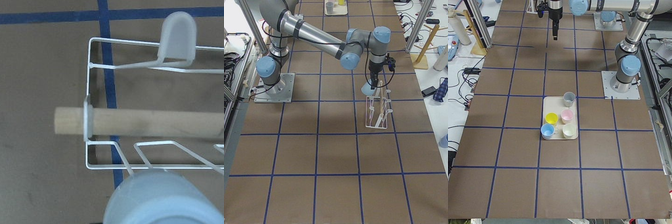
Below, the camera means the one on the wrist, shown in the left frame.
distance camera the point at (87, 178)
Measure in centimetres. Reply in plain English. From the viewpoint of this photo, the point at (87, 178) is 32.7 cm away.
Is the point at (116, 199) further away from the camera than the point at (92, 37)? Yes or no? no
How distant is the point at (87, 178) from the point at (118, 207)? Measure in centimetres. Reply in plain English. Between the point at (118, 207) and the point at (87, 178), the distance is 18.6 cm.
